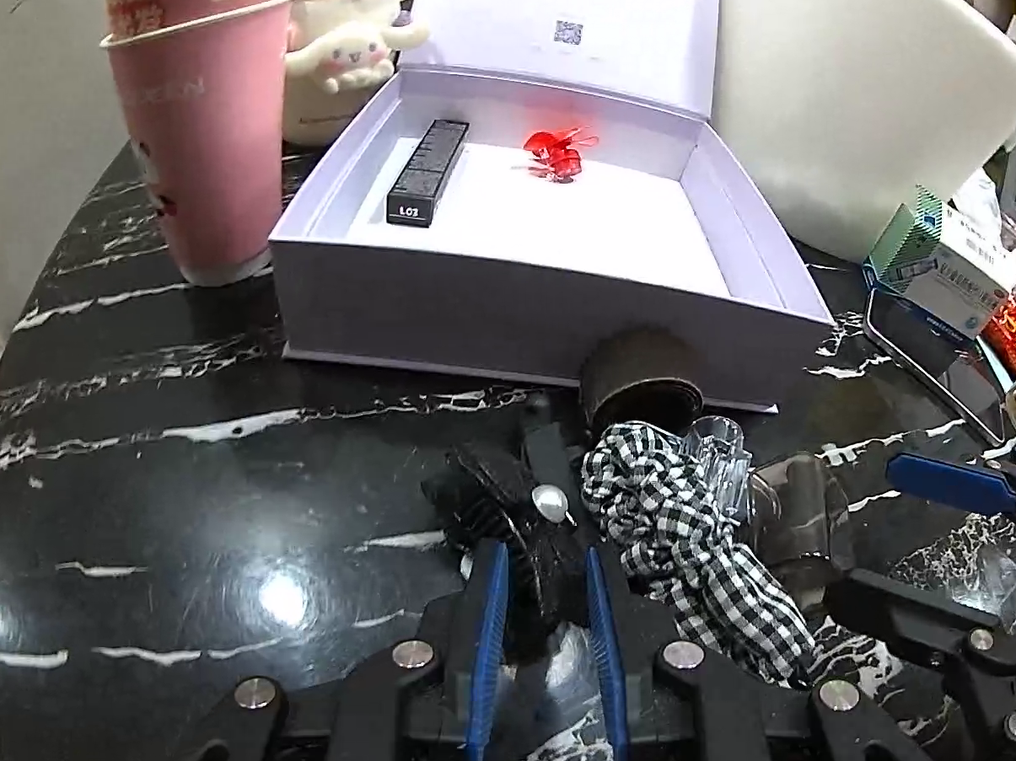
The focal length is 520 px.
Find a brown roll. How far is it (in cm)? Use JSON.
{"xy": [640, 375], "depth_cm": 17.5}
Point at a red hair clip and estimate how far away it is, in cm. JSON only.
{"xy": [556, 153], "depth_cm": 30.9}
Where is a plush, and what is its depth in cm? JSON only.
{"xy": [343, 46], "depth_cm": 23.3}
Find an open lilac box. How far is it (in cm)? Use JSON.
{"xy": [545, 324], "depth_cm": 18.9}
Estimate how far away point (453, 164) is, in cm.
29.0
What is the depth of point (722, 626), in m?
0.121
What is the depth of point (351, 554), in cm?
15.6
